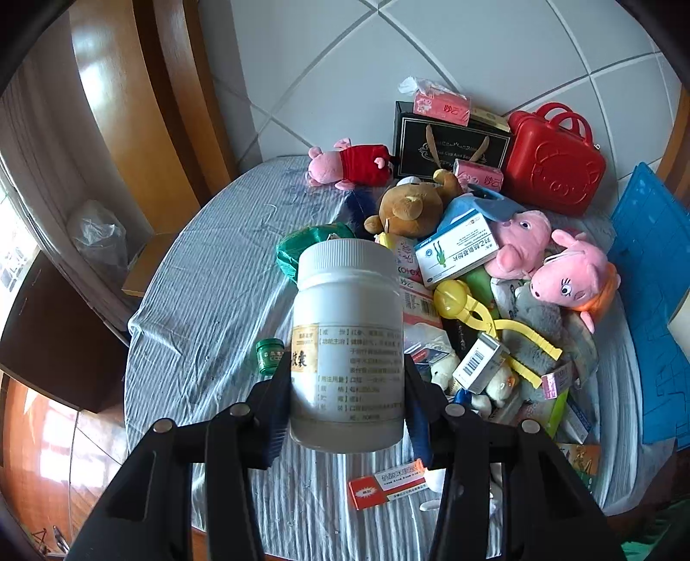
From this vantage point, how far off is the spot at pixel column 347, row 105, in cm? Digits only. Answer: 57.6
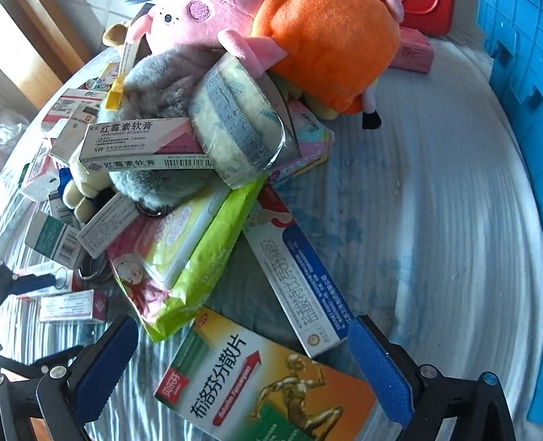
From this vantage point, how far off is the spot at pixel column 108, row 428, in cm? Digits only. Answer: 14.5
